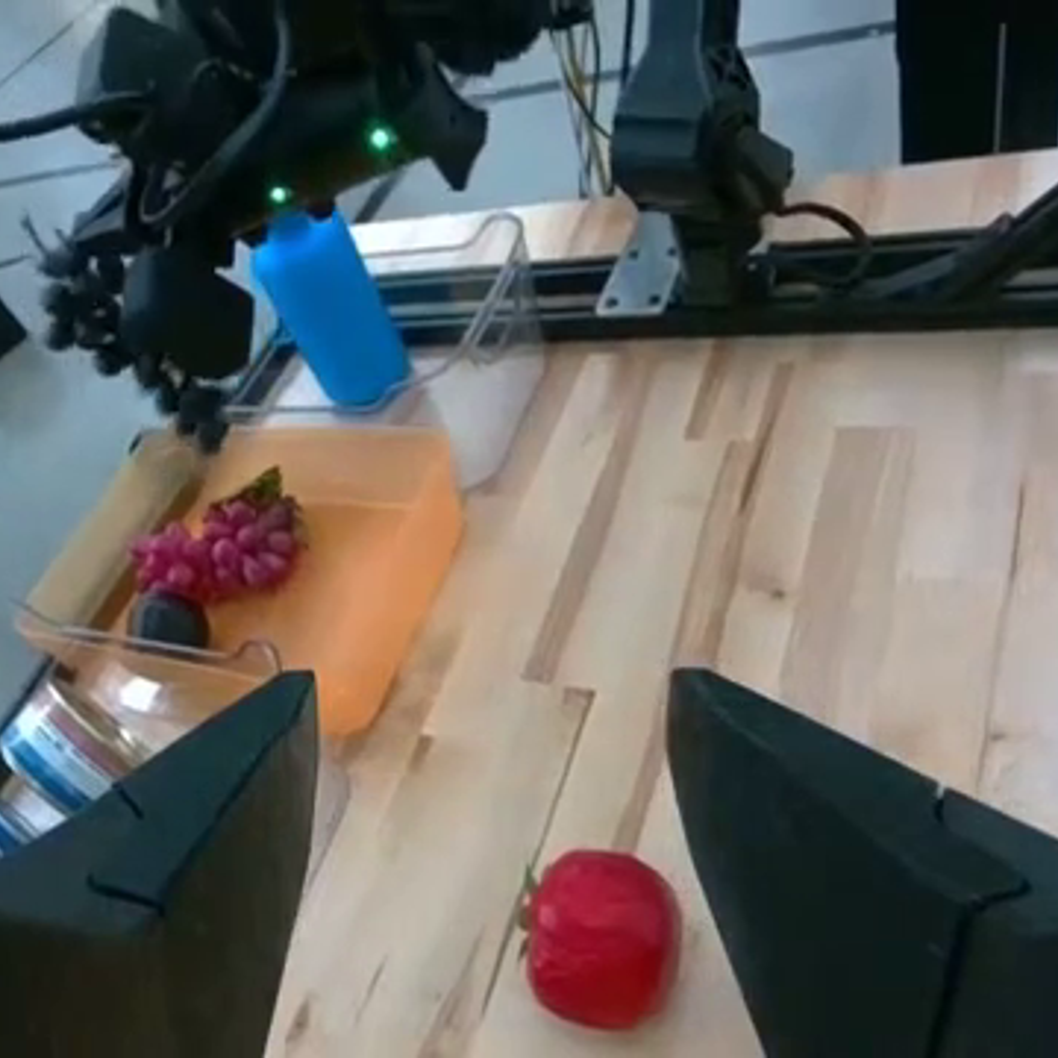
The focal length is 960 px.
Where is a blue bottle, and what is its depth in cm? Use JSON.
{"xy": [330, 304], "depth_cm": 66.9}
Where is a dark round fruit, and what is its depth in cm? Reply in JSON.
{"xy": [163, 615], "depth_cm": 58.4}
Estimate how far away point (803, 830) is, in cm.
7.7
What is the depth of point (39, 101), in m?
4.55
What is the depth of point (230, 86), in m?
0.39
